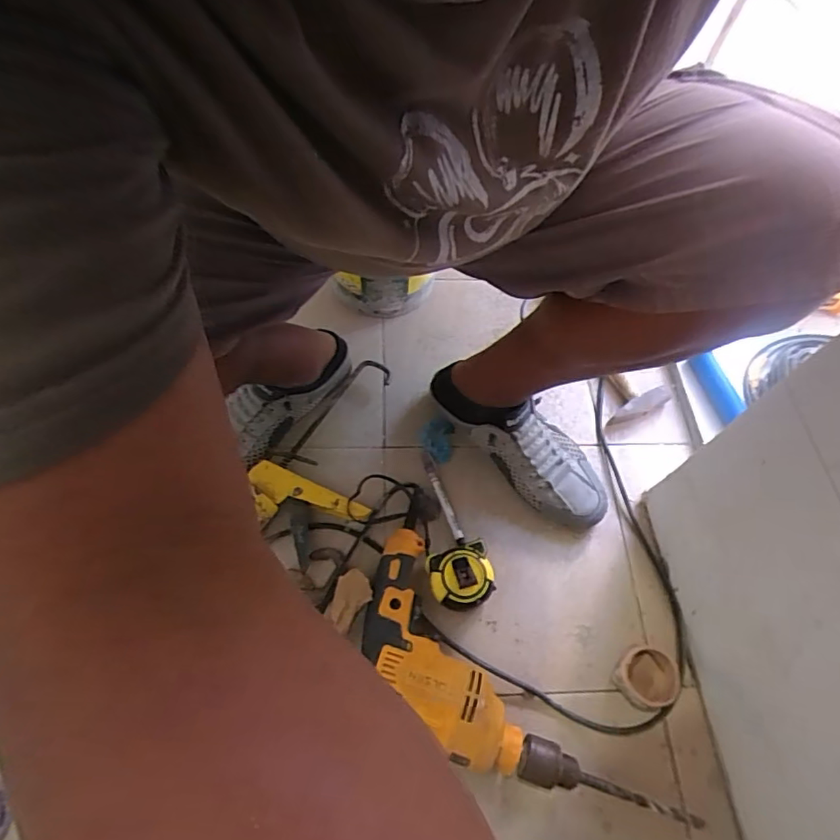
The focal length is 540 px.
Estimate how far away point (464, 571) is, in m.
0.598
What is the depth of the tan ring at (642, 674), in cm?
58.2
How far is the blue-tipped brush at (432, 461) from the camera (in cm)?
68.9
